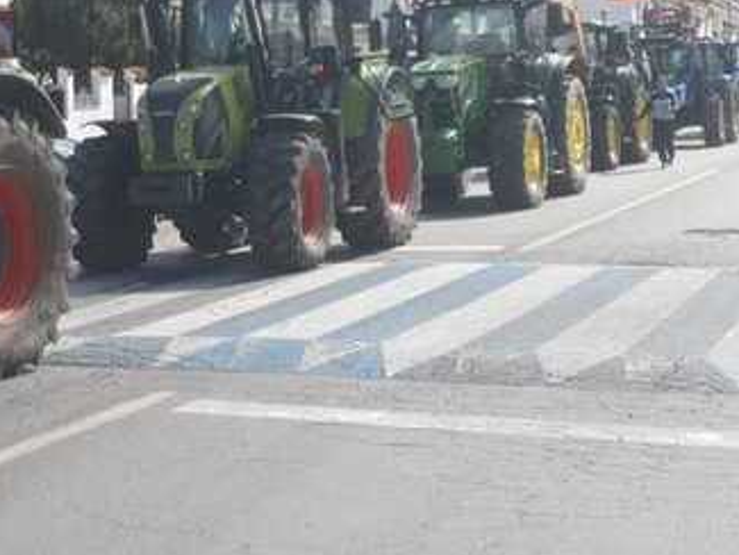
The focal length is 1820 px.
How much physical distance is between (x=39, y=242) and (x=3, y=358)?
869mm

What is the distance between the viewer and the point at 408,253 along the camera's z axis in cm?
1674

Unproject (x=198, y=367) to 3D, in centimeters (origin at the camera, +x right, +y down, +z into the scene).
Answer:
(-100, 53, 1064)

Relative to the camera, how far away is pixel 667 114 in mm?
31220

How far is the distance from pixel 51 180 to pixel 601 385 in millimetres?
3365

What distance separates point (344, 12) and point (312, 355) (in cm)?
677

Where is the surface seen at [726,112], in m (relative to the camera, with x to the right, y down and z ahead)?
(7.73, -3.62, 40.58)

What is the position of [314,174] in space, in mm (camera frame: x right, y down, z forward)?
(-463, -875, 15409)

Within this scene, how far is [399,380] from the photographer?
403 inches

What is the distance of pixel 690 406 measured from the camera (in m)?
9.57

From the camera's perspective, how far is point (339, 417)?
921 cm

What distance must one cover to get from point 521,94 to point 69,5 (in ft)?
51.5

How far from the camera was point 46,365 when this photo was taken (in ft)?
35.3

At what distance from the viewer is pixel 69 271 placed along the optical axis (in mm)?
10958

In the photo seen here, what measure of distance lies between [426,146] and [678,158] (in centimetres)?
1439

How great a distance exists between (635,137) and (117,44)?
1102 centimetres

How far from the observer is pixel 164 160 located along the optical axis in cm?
1510

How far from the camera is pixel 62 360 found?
1090 cm
